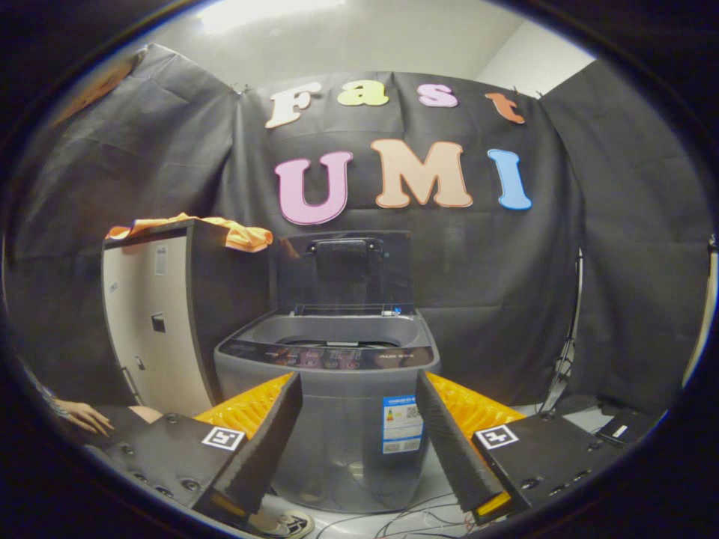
Input: What is the distance between the camera and the cabinet at (x=161, y=329)?
Output: 31.0 centimeters
Input: So how far away from us is the spot at (x=346, y=209) in this picture?
Output: 79.0 centimeters
Input: Which one is deeper in the image, the spot at (x=500, y=198) or the spot at (x=193, y=411)?
Output: the spot at (x=500, y=198)
Input: Could you estimate how far the spot at (x=541, y=283) is from the camera?
Output: 71.8 centimeters
Input: Give me the range from the camera to the spot at (x=562, y=325).
Output: 72.3 centimeters
